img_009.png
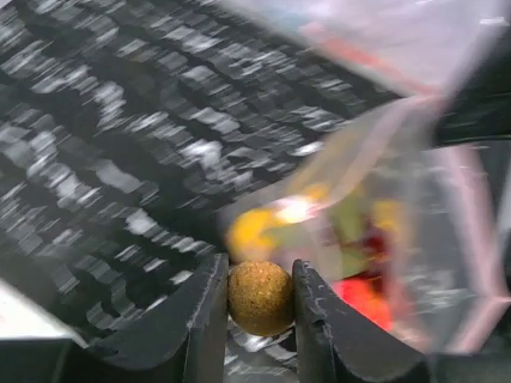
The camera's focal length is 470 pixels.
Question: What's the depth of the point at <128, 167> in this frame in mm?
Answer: Approx. 566 millimetres.

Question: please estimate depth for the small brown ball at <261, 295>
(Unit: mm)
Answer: Approx. 134 millimetres.

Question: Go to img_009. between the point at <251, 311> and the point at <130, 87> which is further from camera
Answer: The point at <130, 87>.

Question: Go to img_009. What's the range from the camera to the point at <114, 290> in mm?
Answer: Approx. 491 millimetres.

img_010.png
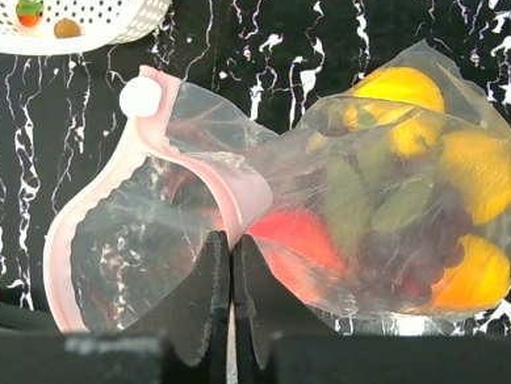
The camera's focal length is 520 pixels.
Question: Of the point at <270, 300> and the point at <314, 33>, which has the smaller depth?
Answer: The point at <270, 300>.

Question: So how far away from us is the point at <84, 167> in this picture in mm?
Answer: Approx. 522 millimetres.

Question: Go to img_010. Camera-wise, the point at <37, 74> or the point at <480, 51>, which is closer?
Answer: The point at <480, 51>.

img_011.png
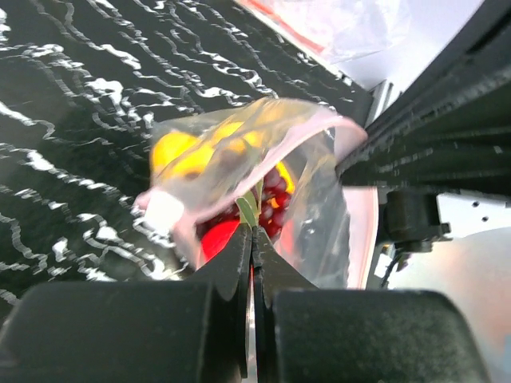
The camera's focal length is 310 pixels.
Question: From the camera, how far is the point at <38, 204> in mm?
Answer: Approx. 341 millimetres.

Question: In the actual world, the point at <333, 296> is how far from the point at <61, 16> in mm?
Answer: Approx. 507 millimetres.

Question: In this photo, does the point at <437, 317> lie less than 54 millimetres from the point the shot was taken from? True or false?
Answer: True.

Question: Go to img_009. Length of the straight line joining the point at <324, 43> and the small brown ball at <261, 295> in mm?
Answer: Approx. 655 millimetres.

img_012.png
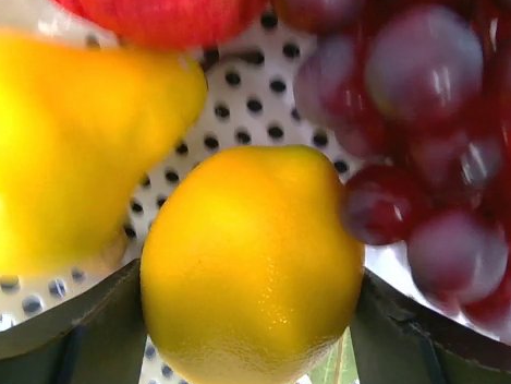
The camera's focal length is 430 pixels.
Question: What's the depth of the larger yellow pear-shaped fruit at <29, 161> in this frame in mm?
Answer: Approx. 100 millimetres.

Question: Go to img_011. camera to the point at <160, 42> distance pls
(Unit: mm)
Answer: Approx. 445 millimetres.

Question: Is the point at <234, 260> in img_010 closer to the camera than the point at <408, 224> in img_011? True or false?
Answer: True.

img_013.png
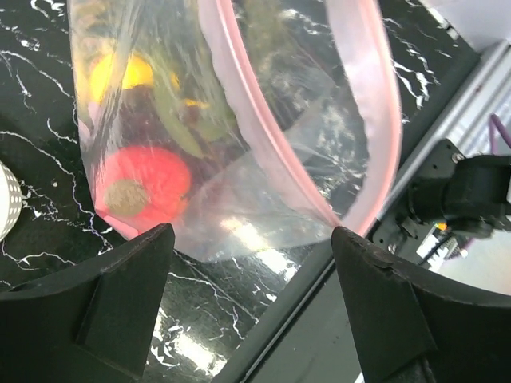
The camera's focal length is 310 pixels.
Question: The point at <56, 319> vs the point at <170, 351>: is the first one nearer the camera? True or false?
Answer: True.

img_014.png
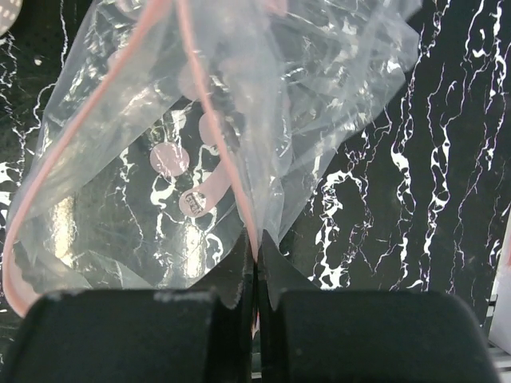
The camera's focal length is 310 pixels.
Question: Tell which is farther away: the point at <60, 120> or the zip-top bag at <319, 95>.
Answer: The zip-top bag at <319, 95>.

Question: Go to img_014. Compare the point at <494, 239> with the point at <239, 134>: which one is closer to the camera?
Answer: The point at <239, 134>.

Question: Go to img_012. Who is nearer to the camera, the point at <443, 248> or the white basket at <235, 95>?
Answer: The point at <443, 248>.

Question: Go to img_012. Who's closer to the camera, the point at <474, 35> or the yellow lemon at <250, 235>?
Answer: The point at <474, 35>.

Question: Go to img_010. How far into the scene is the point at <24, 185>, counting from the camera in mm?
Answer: Approx. 547 millimetres.

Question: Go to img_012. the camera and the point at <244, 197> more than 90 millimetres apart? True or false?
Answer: True.

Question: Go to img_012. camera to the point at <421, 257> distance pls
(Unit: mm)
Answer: Approx. 95 millimetres.

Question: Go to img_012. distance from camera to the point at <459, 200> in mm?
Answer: Approx. 95 millimetres.

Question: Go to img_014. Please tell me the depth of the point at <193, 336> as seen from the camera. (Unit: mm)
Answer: Approx. 32 millimetres.

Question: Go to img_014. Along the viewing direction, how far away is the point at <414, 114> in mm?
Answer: Approx. 348 millimetres.

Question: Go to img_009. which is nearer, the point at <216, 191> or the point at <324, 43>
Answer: The point at <216, 191>.

